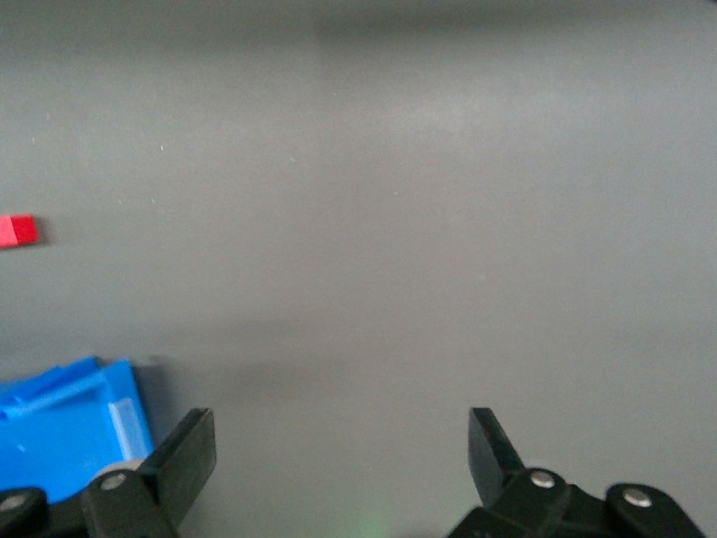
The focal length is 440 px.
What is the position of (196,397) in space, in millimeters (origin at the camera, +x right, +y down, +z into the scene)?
(-240, 184, 629)

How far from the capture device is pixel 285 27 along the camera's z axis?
1.748 ft

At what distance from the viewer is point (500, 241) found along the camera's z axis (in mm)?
585

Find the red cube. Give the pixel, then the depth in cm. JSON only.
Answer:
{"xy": [19, 231], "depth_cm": 56.0}

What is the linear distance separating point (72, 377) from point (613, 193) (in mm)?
754

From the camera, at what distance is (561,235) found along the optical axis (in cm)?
58.3

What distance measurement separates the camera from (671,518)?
8.9 centimetres

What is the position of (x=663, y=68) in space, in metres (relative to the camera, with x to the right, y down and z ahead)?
(0.382, -0.255, 0.542)

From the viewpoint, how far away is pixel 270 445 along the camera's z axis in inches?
25.35

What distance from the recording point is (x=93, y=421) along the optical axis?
62.8 cm

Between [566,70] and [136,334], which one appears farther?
[136,334]

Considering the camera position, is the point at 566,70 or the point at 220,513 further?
the point at 220,513

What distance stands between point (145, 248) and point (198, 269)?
0.254 ft

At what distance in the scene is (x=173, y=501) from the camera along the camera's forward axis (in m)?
0.119

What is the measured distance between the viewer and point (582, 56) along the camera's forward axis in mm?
539

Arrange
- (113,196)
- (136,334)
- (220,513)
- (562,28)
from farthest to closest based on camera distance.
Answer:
(220,513), (136,334), (113,196), (562,28)

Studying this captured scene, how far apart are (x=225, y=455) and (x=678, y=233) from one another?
71.7 cm

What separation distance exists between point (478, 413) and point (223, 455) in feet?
1.995
